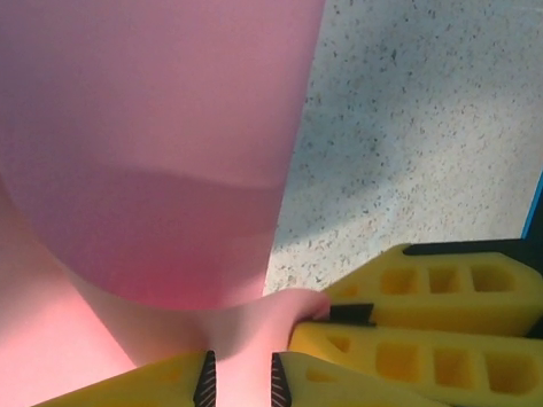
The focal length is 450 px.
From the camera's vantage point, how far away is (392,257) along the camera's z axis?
0.136m

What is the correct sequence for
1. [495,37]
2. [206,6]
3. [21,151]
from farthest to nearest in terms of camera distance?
[495,37] > [206,6] > [21,151]

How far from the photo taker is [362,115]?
0.181m

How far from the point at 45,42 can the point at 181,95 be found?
3.6 centimetres

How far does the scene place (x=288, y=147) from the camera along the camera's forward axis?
0.151 meters

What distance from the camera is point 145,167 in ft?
0.357

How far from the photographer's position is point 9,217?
0.286ft

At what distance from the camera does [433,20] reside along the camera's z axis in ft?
0.663

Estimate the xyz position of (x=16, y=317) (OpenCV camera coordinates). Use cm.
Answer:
(-5.6, 2.5, 9.4)

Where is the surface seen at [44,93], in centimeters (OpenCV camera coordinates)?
(-4.5, -2.2, 8.5)

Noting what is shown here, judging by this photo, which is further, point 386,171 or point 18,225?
point 386,171

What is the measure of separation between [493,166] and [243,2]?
293mm

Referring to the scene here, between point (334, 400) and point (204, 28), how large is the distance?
0.291 ft

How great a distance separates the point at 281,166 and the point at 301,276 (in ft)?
0.176

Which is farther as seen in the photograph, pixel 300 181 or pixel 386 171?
pixel 386 171

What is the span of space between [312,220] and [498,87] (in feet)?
0.654

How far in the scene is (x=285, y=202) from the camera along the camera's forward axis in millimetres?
158

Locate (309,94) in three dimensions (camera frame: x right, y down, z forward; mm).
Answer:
(12, -36, 151)

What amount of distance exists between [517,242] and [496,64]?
0.194 metres

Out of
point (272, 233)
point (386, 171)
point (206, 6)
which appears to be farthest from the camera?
point (386, 171)

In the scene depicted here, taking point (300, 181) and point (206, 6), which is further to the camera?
point (300, 181)

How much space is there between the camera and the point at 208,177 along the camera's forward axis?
127 mm

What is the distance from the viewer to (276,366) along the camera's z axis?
8.3cm
